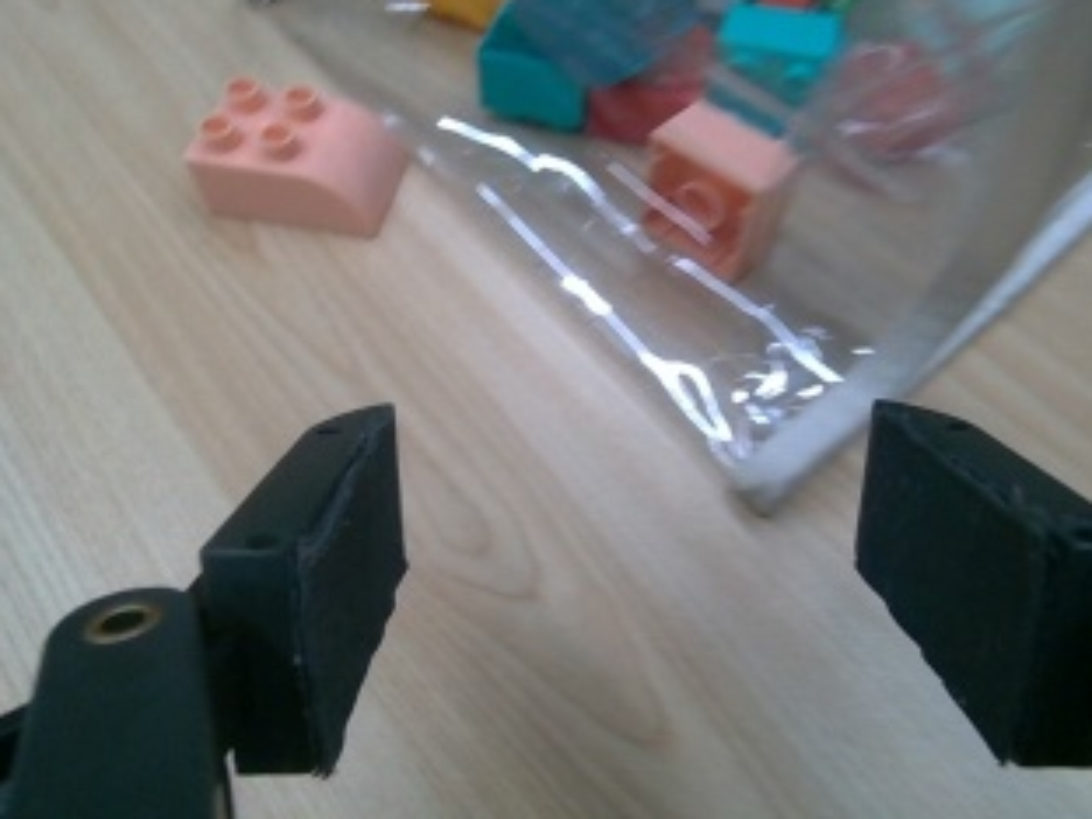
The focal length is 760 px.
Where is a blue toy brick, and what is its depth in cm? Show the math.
Location: (526, 92)
Edges: (485, 39), (564, 129)
Apparent size = sqrt((564 - 485)^2 + (129 - 39)^2) = 120 px
True size ≈ 3.3 cm
Depth = focal length * true size / apparent size = 760 * 3.3 / 120 = 20.9 cm
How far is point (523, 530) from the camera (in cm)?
16.1
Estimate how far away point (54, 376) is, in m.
0.177
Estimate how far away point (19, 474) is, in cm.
16.3
